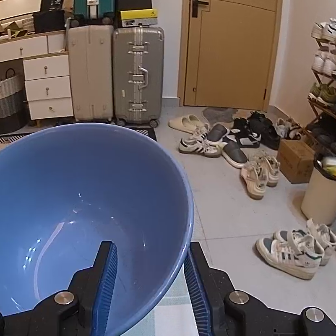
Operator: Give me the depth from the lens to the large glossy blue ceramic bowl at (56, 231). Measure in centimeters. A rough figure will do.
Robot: 19 centimeters
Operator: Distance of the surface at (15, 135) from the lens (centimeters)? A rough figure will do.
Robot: 197 centimeters
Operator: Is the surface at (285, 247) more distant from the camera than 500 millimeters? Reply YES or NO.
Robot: YES
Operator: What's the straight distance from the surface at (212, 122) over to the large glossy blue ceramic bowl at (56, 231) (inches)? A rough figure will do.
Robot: 91 inches
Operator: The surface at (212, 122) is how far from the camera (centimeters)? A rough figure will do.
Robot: 238 centimeters
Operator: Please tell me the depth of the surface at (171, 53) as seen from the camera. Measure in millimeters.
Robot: 2394 millimeters
